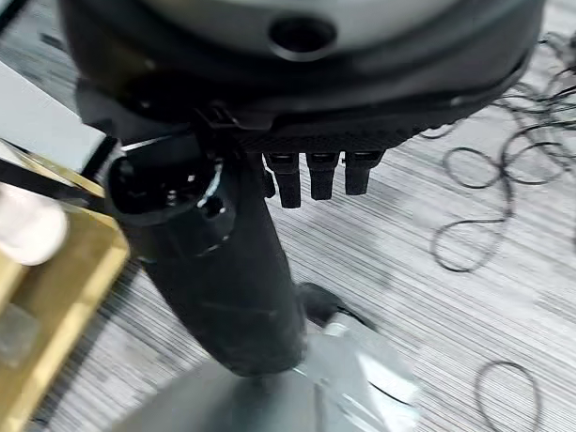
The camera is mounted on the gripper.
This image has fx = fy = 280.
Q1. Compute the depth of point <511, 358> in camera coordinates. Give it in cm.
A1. That's 52.3 cm.

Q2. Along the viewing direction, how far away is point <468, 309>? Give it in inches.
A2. 21.9 in from the camera.

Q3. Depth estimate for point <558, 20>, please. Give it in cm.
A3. Approximately 63.8 cm.

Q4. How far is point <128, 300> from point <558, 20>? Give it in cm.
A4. Around 119.7 cm, point to point.

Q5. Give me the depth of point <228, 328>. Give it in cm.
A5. 7.8 cm.

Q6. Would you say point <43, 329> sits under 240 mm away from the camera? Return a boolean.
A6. false

